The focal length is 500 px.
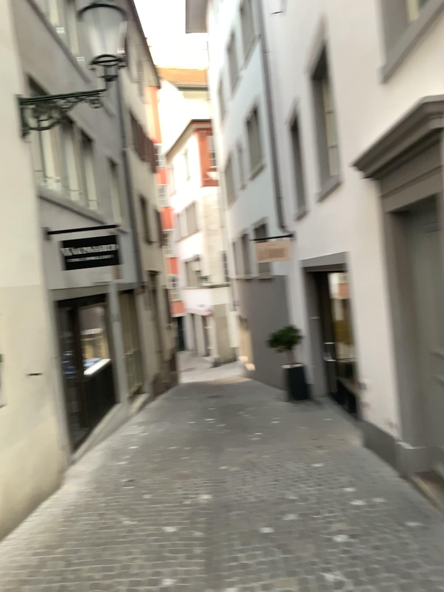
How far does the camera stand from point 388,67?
150 inches

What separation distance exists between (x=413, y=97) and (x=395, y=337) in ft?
6.64

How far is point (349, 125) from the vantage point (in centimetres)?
479

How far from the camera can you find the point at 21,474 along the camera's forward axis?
424 cm

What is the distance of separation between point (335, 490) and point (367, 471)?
561mm

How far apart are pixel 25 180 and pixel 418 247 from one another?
12.2ft

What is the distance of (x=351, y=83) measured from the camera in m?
4.62

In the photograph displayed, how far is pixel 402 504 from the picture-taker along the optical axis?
3.89 m

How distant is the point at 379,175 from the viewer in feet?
14.2

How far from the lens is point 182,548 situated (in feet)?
11.6

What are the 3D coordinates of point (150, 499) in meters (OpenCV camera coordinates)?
(-0.66, 1.88, 4.53)

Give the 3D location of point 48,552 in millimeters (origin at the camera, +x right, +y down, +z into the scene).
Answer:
(-1261, 1870, 3586)

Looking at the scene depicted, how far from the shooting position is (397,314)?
438 cm

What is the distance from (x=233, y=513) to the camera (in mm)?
4078

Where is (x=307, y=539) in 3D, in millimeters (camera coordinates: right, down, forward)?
(595, 1719, 3484)
